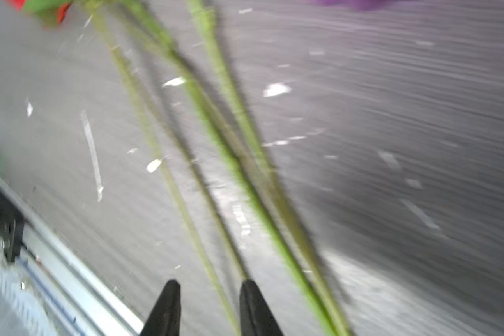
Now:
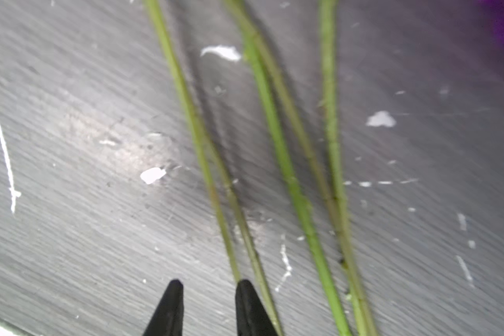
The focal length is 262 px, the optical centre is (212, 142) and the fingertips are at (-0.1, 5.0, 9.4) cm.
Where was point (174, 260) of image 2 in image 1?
[172, 225]
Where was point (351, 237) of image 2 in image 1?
[283, 192]
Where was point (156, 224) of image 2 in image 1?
[159, 199]
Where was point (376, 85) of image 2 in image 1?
[265, 67]
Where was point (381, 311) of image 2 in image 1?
[333, 260]
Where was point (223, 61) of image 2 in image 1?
[173, 87]
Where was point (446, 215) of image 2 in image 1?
[367, 156]
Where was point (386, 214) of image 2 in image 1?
[309, 166]
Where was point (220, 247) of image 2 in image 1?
[196, 212]
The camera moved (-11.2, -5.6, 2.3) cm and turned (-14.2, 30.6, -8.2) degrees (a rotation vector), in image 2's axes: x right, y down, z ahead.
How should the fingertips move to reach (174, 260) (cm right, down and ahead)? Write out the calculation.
Same point in image 1: (172, 225)
Lens distortion: small
With the camera's turn undone = (172, 225) rotated by (14.2, -30.6, 8.2) degrees = (-6, 150)
Parallax in x = -6 - 174 = -180 px
Pixels from centre = -6 - 212 = -218 px
Depth = (focal length * move right - pixels from centre * move ahead) / parallax = (262 * (-11.2) - (-218) * 2.3) / (-180) = (-2934.4 - (-501.4)) / (-180) = -2433 / (-180) = 13.5 cm
Right of the camera ≈ -1.9 cm
Down from the camera ≈ 5.7 cm
Offset = (right, down, depth) - fingertips = (-1.9, 5.7, 13.5) - (-0.1, 5.0, 9.4) = (-1.8, 0.7, 4.1) cm
Is that point where the fingertips would close? no
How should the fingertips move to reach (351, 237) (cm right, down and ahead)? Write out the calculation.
Same point in image 1: (283, 192)
Lens distortion: small
With the camera's turn undone = (283, 192) rotated by (14.2, -30.6, 8.2) degrees = (136, 124)
Parallax in x = 136 - 351 = -215 px
Pixels from centre = 136 - 212 = -76 px
Depth = (focal length * move right - pixels from centre * move ahead) / parallax = (262 * (-11.2) - (-76) * 2.3) / (-215) = (-2934.4 - (-174.8)) / (-215) = -2759.6 / (-215) = 12.8 cm
Right of the camera ≈ 6.8 cm
Down from the camera ≈ 4.4 cm
Offset = (right, down, depth) - fingertips = (6.8, 4.4, 12.8) - (-0.1, 5.0, 9.4) = (6.9, -0.6, 3.4) cm
Is that point where the fingertips would close? no
